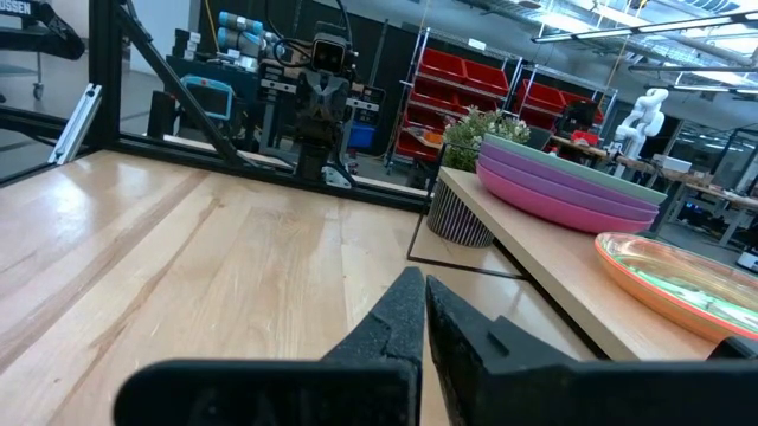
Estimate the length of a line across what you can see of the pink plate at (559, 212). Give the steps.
True size ≈ 15.4 cm
Opposite edges: (481, 181), (633, 232)
Apparent size = sqrt((633 - 481)^2 + (232 - 181)^2) = 160 px
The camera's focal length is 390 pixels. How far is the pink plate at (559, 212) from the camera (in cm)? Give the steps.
Depth = focal length * true size / apparent size = 390 * 15.4 / 160 = 37.5 cm
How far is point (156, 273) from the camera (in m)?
0.380
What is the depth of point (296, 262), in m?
0.475
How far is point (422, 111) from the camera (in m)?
3.818
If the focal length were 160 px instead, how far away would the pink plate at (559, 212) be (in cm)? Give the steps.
Depth = focal length * true size / apparent size = 160 * 15.4 / 160 = 15.4 cm
